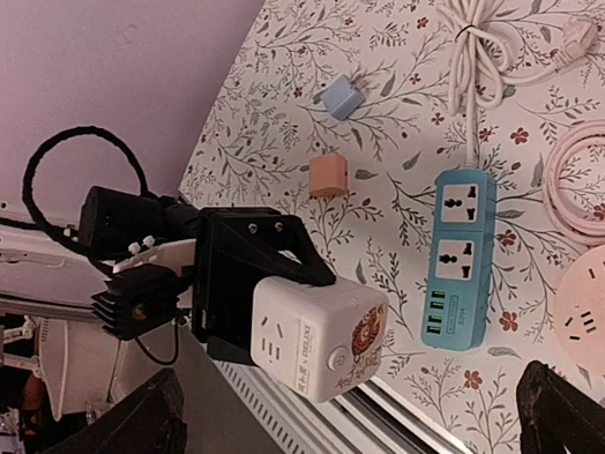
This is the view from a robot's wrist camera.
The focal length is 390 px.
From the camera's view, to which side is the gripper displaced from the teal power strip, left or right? left
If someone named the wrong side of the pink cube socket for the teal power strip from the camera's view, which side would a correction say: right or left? right
